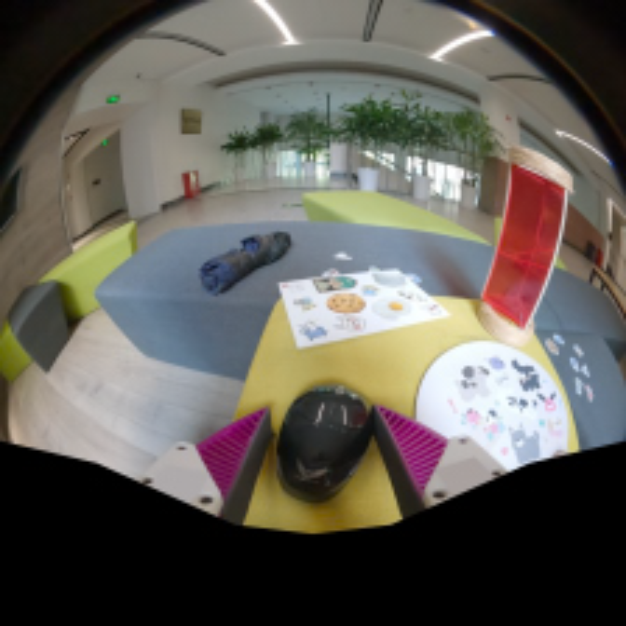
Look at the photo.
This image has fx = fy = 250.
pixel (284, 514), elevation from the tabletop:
0 centimeters
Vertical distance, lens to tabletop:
19 centimeters
